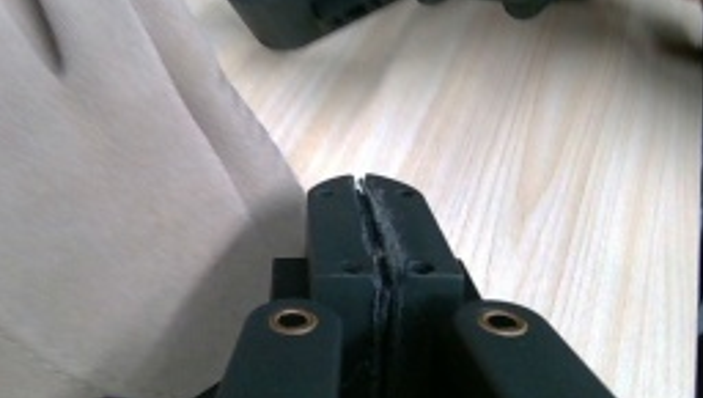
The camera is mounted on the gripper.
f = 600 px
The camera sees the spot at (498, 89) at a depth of 8 in.
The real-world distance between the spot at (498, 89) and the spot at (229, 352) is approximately 5 in.
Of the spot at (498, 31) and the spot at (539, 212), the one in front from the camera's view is the spot at (539, 212).
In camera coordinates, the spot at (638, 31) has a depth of 10 in.
